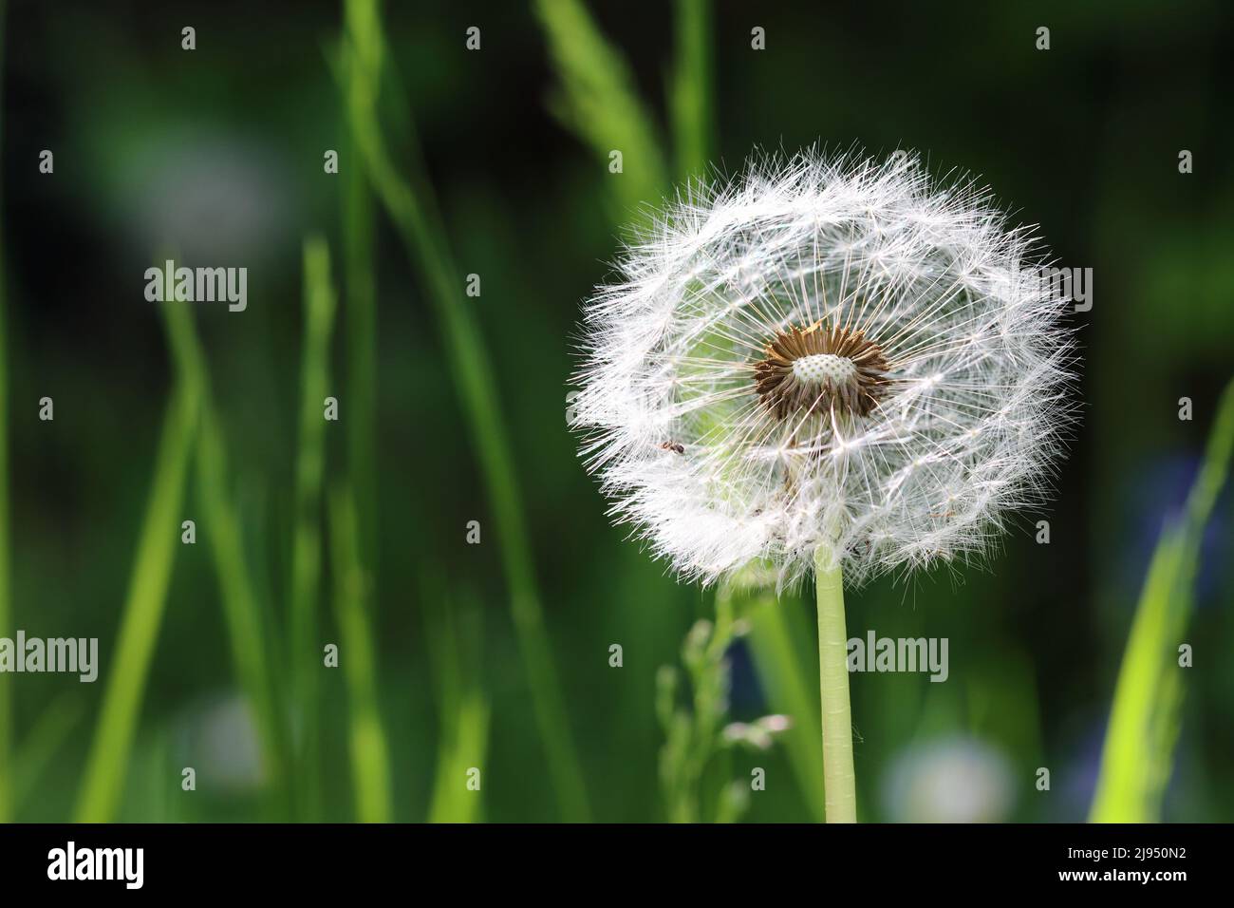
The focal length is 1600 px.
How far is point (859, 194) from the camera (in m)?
0.167
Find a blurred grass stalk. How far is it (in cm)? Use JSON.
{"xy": [308, 522], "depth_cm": 19.2}
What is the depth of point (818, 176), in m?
0.170
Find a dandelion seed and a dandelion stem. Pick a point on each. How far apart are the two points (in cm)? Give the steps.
Dandelion seed: at (826, 385), depth ≈ 15.2 cm
Dandelion stem: at (834, 690), depth ≈ 14.5 cm
Difference across the image ≈ 2.8 cm
Depth difference = 15.2 − 14.5 = 0.7 cm
Straight-line distance = √(difference across the image² + depth difference²) = √(2.8² + 0.7²) = 2.9 cm
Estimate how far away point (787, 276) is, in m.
0.168
